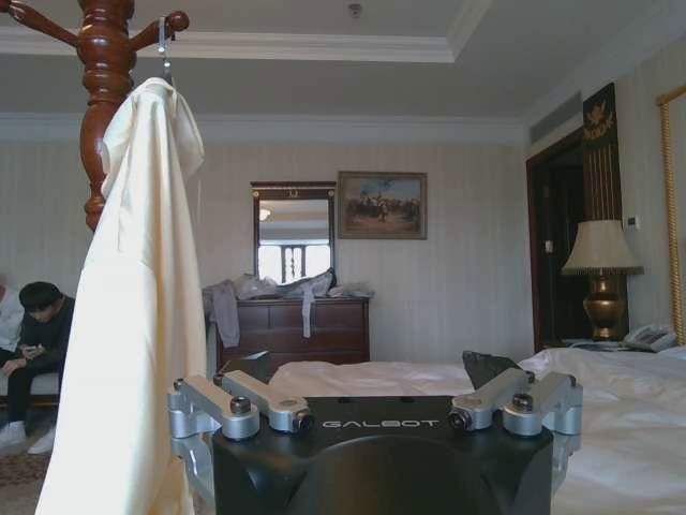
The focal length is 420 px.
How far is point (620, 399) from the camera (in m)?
1.180
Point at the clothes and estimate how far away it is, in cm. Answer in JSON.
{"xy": [135, 322], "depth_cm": 40.8}
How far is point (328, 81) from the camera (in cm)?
316.6
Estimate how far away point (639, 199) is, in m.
2.561
